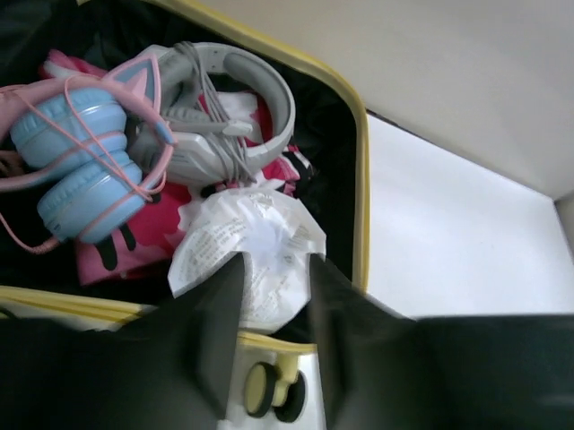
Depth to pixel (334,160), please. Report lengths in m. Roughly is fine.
0.51 m.
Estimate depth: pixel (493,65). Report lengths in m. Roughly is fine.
0.61 m.
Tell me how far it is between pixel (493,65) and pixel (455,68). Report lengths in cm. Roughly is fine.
6 cm.
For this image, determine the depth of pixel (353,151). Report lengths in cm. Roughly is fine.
49 cm.
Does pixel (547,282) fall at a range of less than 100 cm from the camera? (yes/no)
Yes.
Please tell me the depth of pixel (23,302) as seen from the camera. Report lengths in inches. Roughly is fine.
10 in.
